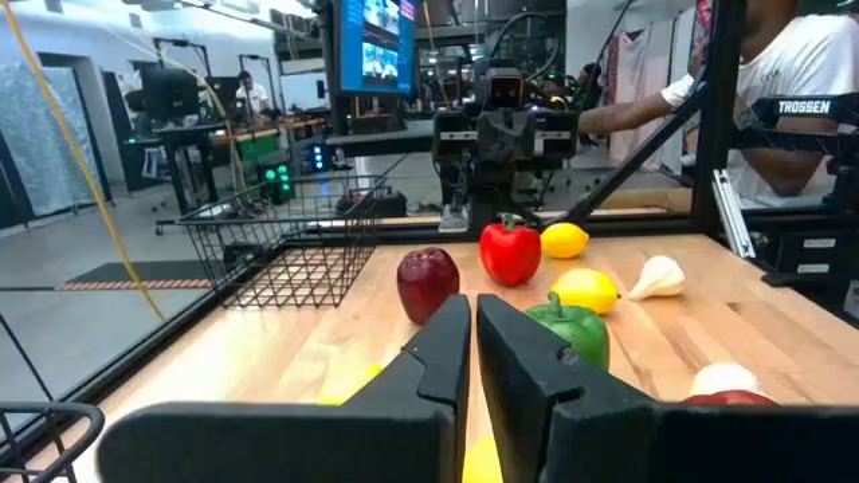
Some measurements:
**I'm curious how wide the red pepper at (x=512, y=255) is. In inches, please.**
3.3 inches

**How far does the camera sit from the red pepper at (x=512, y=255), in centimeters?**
54.7 centimeters

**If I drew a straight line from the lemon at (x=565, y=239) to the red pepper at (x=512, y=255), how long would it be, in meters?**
0.135 meters

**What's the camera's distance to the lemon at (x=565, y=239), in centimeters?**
64.0 centimeters

